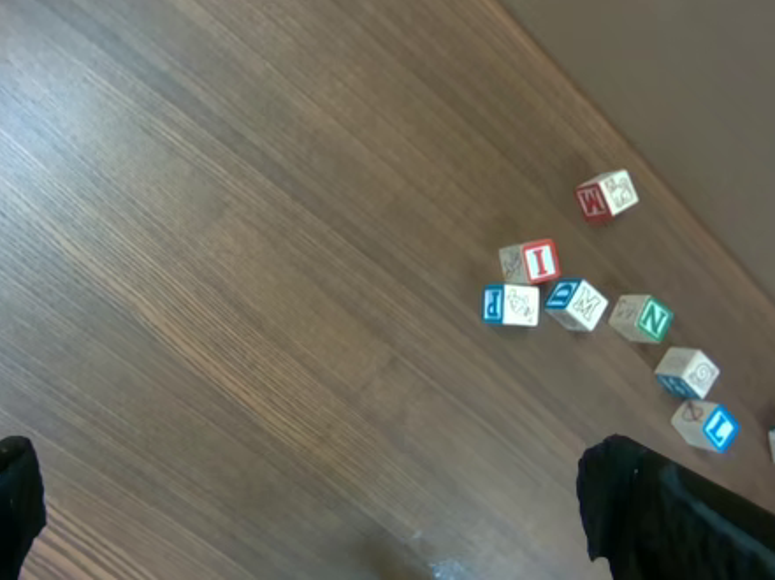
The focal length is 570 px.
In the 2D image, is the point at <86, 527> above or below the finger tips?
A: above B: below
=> B
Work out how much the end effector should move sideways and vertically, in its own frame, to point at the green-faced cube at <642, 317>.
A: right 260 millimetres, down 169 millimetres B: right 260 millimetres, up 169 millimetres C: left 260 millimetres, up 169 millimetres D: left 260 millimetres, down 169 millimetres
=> A
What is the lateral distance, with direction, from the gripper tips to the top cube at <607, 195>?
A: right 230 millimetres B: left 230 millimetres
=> A
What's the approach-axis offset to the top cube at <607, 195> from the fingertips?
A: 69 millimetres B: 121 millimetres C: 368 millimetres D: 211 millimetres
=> C
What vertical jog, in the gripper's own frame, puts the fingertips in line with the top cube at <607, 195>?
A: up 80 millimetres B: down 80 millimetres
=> B
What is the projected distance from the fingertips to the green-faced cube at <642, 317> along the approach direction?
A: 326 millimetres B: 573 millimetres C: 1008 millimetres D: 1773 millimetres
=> A
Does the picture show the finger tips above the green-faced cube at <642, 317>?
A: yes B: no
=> B
